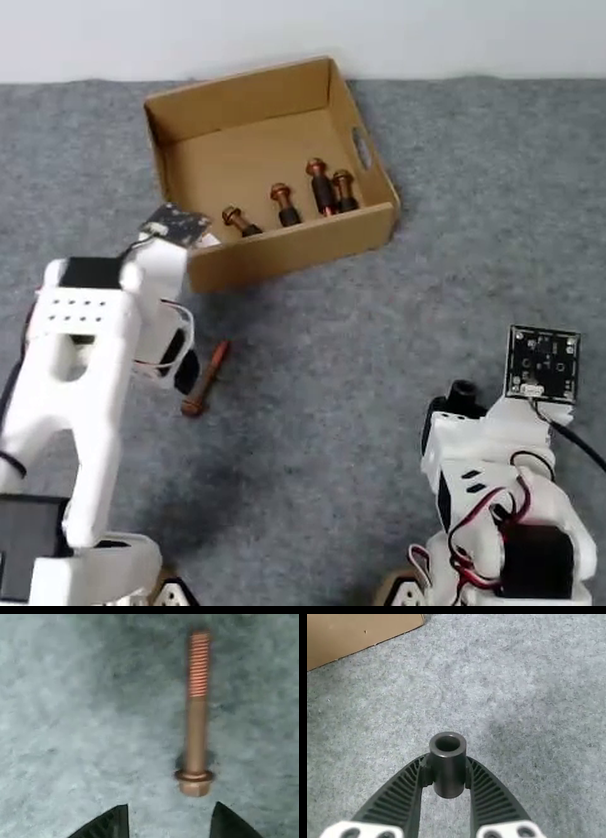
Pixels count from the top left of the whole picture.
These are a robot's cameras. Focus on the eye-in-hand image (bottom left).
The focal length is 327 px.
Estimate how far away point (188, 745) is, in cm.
15.5
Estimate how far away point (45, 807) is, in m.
0.18
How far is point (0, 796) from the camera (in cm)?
17.5
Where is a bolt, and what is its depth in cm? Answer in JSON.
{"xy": [196, 716], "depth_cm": 15.0}
